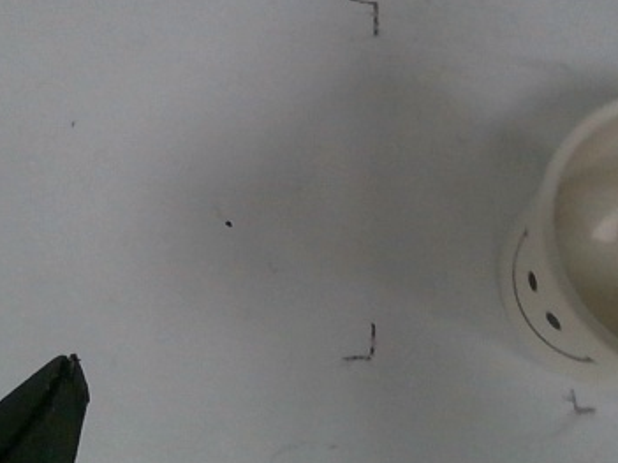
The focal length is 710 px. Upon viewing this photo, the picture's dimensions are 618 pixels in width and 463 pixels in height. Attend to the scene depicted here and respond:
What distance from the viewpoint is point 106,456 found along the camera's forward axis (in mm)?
286

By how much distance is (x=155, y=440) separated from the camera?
0.287 m

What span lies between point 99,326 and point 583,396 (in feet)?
0.666

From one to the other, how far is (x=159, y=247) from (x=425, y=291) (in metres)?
0.117

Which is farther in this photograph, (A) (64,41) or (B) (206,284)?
(A) (64,41)

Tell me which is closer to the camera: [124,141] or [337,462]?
[337,462]

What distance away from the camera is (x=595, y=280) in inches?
11.71

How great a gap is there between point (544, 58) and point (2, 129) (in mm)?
258

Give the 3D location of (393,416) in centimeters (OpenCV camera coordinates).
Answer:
(3.4, 7.5, 28.7)

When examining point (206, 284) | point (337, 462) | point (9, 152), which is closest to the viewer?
point (337, 462)

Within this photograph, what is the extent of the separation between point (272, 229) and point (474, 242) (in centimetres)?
8.8

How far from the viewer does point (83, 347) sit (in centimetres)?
29.8

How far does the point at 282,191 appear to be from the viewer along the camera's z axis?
31.5 centimetres

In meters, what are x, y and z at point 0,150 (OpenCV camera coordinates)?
(-0.145, -0.038, 0.326)

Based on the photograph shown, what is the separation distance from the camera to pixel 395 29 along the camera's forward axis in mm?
336

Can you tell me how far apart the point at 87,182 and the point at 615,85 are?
0.246 m

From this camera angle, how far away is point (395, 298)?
0.300 m

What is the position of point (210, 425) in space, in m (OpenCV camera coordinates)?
(-0.040, 0.079, 0.288)

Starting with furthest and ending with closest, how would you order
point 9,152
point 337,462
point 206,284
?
point 9,152 > point 206,284 > point 337,462

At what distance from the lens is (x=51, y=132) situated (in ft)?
1.075

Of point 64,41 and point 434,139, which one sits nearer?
point 434,139

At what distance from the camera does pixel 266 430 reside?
287 millimetres

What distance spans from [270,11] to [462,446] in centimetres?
21.7
